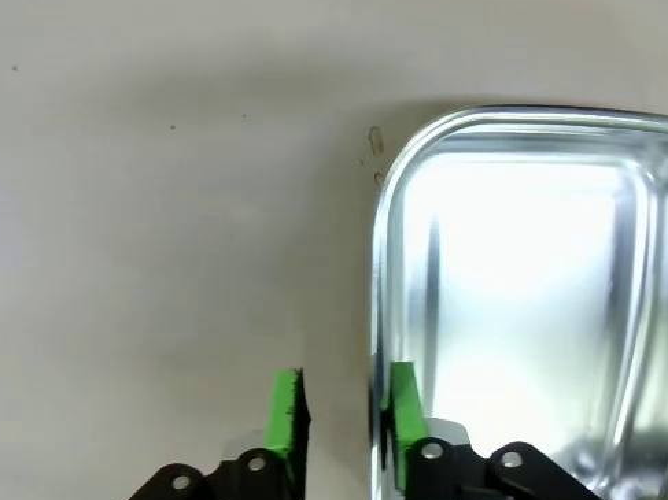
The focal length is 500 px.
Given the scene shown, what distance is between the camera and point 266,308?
0.587ft

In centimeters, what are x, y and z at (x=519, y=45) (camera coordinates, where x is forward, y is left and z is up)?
(16.0, -6.6, 7.3)

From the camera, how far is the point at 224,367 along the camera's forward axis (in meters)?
0.184

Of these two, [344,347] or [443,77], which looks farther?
[344,347]

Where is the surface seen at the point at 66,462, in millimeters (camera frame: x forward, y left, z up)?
(195, 125, -99)

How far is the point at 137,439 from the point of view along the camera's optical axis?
7.53 inches

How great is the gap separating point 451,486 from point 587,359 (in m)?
0.126

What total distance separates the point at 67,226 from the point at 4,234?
33mm

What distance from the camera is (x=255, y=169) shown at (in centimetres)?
16.8

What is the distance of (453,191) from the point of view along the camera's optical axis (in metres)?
0.169

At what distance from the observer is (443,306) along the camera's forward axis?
178mm

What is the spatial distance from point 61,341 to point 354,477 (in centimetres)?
13.5

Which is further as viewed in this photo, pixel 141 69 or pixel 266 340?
pixel 266 340

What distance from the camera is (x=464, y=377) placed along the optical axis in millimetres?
184

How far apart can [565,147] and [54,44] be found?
7.60 inches

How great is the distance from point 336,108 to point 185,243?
0.071 m

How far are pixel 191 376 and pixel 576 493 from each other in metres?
0.146

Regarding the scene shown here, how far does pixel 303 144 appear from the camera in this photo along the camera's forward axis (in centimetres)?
16.7

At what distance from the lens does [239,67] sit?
0.161 meters

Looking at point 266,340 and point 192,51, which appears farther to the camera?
point 266,340

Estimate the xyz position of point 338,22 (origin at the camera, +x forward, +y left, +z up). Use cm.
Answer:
(15.8, -0.1, 7.8)
